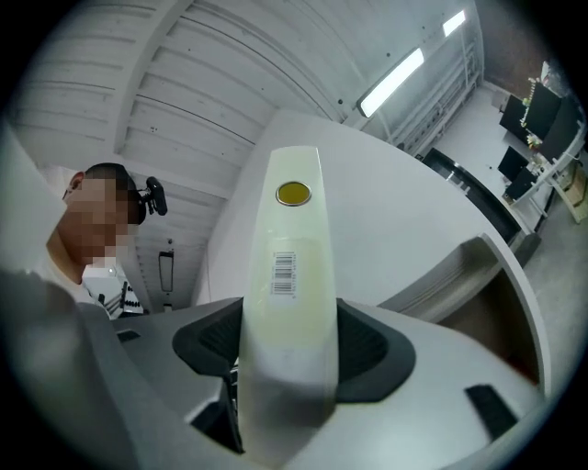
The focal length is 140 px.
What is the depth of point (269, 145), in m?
1.008
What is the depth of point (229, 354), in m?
0.064
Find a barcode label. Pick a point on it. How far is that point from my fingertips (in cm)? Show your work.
Where the fingertips would meet: at (285, 297), depth ~ 10.7 cm
Barcode label: at (285, 286), depth ~ 8.6 cm
Forward = object depth - fingertip depth = 8.6 - 10.7 = -2.1 cm
Right of the fingertips ~ 0.1 cm
Down from the fingertips ~ -1.8 cm
Straight-line distance = sqrt(forward**2 + right**2 + down**2) = sqrt((-2.1)**2 + 0.1**2 + (-1.8)**2) = 2.8 cm
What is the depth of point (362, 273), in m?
0.370
